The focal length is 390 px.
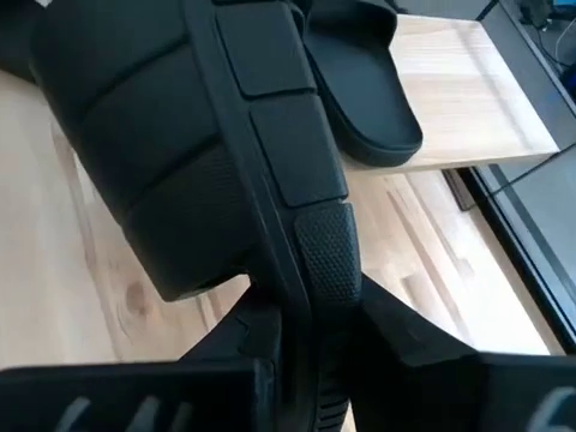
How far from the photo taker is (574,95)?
8.749 feet

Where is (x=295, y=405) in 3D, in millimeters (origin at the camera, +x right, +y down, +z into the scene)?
(2, 42, 87)

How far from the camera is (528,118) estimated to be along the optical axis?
1.438 feet

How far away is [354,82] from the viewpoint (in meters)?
0.325

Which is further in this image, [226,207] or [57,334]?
[57,334]

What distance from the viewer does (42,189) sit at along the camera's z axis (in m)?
0.375

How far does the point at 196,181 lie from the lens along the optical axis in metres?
0.086

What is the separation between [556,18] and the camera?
2.779 metres

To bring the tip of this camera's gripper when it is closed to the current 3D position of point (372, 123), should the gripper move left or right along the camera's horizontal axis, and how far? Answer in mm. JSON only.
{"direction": "right", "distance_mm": 60}

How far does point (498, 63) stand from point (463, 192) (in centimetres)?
17.8

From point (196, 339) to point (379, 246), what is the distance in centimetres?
24.3

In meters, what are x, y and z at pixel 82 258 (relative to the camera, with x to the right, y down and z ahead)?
(-0.194, 0.040, 0.360)

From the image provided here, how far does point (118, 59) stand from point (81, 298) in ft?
1.049

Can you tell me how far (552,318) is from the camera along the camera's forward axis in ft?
1.667

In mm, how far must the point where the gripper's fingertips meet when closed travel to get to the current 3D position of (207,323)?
290

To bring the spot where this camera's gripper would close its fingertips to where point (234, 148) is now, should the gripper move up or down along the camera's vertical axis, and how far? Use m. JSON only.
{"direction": "up", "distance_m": 0.033}

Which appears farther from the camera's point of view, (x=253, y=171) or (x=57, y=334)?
(x=57, y=334)

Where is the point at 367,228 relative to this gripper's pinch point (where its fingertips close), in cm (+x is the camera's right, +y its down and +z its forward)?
(9.1, -0.3, 37.6)

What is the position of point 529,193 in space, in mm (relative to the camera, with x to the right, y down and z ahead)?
(1252, -115, 2040)

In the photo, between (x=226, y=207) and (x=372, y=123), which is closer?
(x=226, y=207)

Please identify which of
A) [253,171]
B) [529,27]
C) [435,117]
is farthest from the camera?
[529,27]

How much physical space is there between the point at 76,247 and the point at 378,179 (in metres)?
0.370

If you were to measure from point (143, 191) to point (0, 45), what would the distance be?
43.9 cm

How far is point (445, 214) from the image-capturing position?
539mm

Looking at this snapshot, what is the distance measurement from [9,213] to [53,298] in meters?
0.095

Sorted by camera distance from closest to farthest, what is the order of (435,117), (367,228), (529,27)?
(435,117) → (367,228) → (529,27)

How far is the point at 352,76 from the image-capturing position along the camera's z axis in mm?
327
